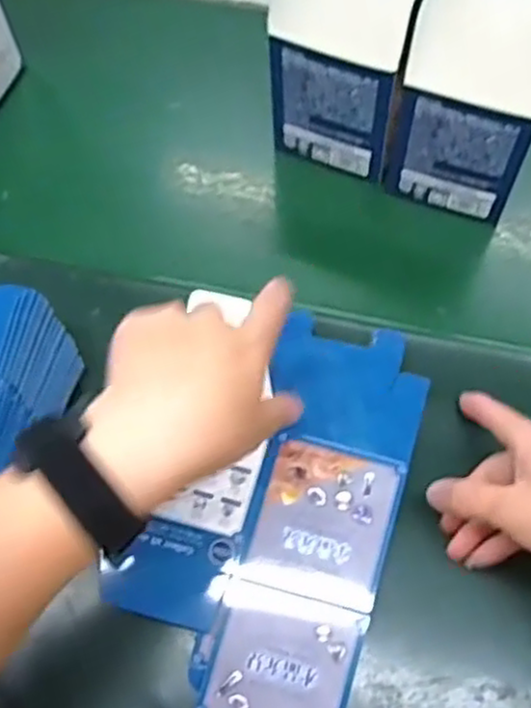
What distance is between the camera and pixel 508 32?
42.7cm

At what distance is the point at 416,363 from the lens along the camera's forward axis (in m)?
0.450

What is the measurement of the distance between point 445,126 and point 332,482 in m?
0.223

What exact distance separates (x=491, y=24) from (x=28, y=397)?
332mm

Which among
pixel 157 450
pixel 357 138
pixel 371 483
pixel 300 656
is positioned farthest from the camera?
pixel 357 138

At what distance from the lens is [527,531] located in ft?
1.098

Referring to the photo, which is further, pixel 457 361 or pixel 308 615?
pixel 457 361

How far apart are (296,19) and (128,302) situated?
200 millimetres

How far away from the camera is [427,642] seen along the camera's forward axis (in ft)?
1.246

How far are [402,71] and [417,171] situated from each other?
0.070 metres

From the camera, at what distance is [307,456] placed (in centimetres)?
41.4

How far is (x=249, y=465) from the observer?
1.358 ft

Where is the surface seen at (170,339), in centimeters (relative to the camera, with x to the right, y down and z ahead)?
(-4.1, -0.2, 31.9)

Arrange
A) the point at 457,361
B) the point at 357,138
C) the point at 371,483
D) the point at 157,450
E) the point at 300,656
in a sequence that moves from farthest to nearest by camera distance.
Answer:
the point at 357,138 > the point at 457,361 > the point at 371,483 > the point at 300,656 > the point at 157,450

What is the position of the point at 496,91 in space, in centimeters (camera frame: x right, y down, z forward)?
(12.9, -13.8, 43.0)

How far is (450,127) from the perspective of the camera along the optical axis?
456 millimetres

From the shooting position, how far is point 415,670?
1.223 feet

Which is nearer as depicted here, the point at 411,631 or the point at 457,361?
the point at 411,631

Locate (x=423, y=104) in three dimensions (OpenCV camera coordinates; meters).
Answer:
(0.093, -0.138, 0.451)

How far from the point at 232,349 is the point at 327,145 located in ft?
0.803

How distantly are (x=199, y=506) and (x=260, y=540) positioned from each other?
4.1 cm

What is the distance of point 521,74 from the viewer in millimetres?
424
